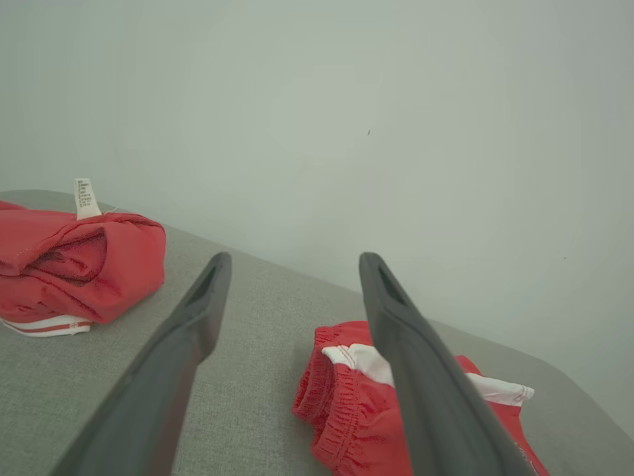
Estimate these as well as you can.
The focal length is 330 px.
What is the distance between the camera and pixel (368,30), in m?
Around 0.534 metres.
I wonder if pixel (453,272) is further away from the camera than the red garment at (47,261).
Yes.
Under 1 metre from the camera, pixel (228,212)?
Yes.
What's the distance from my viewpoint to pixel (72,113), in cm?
I'd estimate 49.8 centimetres.
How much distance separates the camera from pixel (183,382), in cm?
About 6.7 centimetres.
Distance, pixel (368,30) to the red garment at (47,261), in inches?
Around 22.1 inches.
